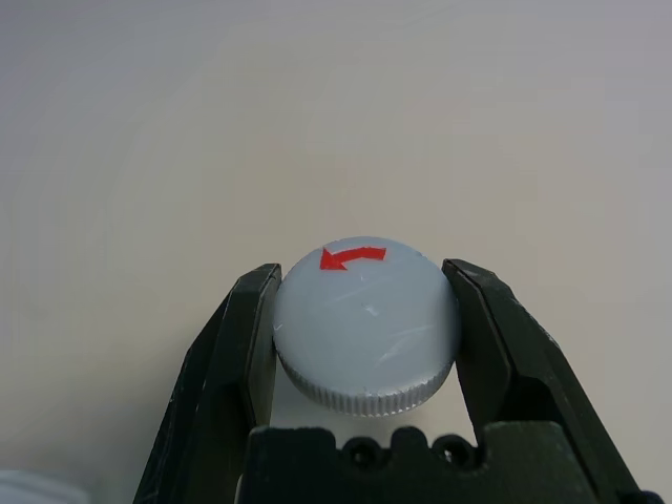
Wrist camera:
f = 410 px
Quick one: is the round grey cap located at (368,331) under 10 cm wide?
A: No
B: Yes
B
